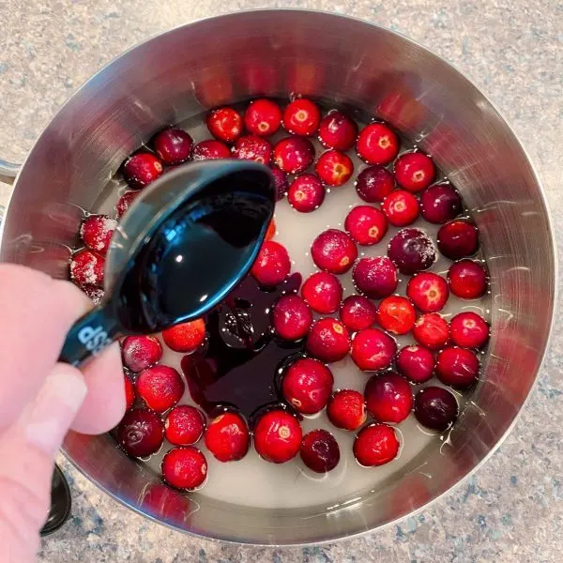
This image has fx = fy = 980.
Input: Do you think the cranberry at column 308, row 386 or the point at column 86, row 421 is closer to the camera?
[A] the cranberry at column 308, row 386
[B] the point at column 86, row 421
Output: [B]
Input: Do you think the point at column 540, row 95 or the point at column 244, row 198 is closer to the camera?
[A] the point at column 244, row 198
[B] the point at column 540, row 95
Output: [A]
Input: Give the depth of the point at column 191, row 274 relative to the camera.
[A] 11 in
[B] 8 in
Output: [A]
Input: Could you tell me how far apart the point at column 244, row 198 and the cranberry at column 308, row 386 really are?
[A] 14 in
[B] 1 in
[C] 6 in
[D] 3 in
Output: [D]
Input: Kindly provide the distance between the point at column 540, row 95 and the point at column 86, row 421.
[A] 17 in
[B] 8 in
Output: [B]
